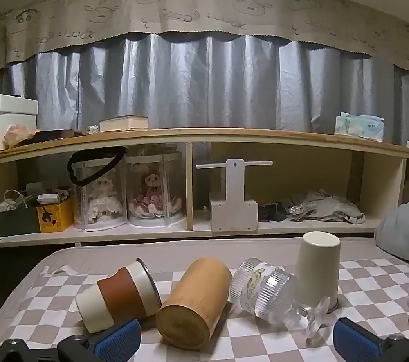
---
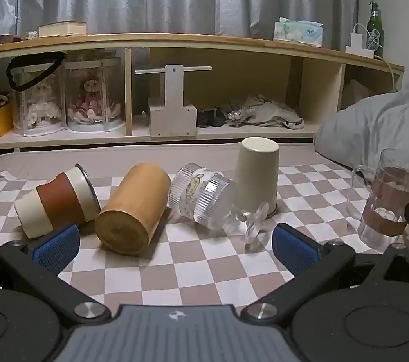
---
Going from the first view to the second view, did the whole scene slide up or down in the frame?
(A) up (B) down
A
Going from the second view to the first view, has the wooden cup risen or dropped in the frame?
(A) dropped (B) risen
A
